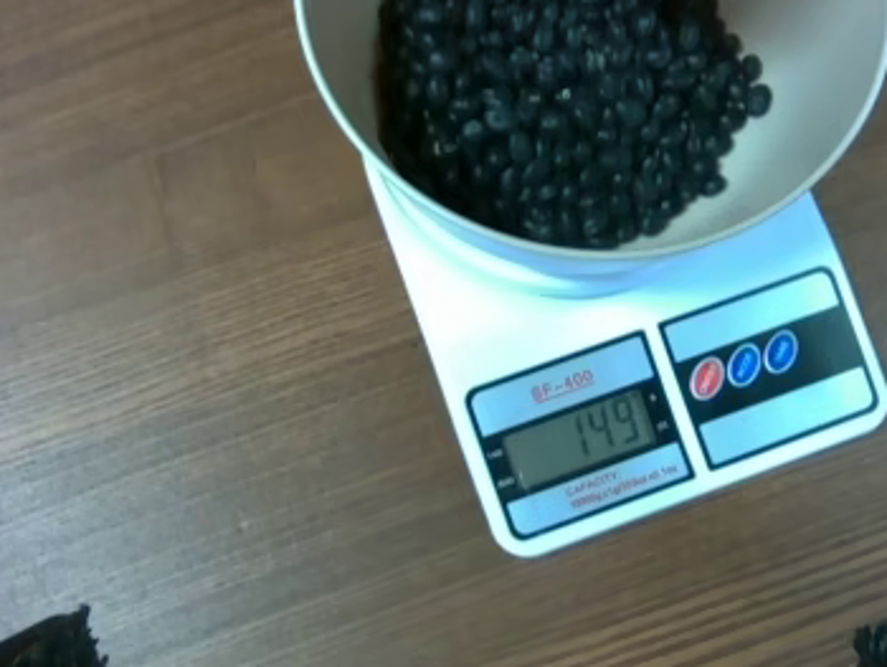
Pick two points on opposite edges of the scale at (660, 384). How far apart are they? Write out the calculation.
True size ≈ 15.0 cm
Opposite edges: (436, 368), (826, 233)
Apparent size = √((826 - 436)² + (368 - 233)²) = 413 px
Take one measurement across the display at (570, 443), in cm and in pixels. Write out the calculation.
True size ≈ 5.1 cm
Opposite edges: (514, 466), (648, 413)
Apparent size = √((648 - 514)² + (466 - 413)²) = 144 px
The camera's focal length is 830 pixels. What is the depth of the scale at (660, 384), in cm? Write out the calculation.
Depth = focal length · true size / apparent size = 830 · 15.0 / 413 = 30.1 cm
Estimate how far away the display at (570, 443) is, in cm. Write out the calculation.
Depth = focal length · true size / apparent size = 830 · 5.1 / 144 = 29.4 cm
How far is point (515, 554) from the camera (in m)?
0.285
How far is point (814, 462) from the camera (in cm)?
30.9
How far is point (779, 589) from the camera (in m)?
0.300
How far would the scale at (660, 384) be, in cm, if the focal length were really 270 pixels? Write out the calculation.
Depth = focal length · true size / apparent size = 270 · 15.0 / 413 = 9.8 cm
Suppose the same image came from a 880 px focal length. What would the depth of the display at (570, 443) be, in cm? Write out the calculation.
Depth = focal length · true size / apparent size = 880 · 5.1 / 144 = 31.2 cm
